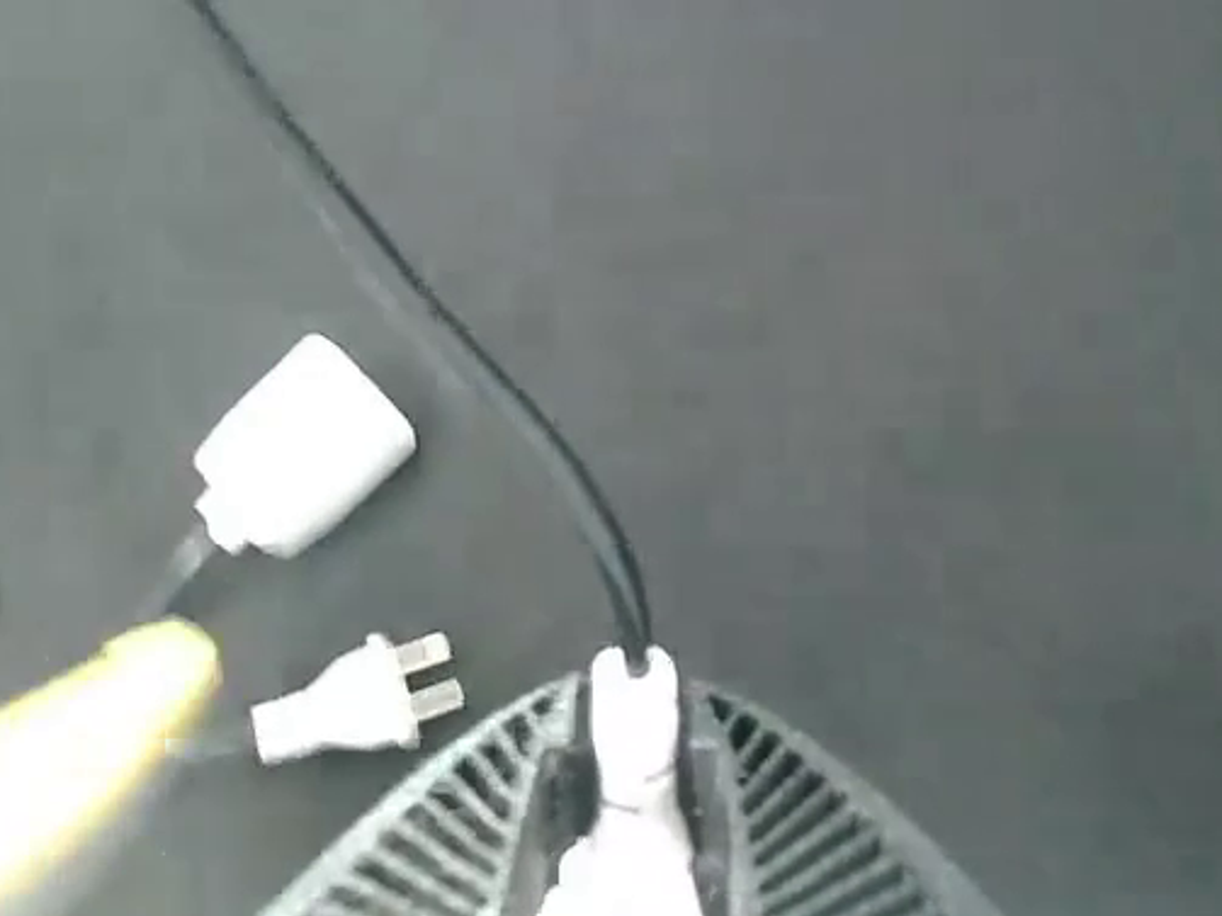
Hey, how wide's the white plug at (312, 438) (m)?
about 0.041 m
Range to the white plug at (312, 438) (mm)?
about 294 mm
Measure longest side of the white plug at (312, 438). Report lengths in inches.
about 2.4 in
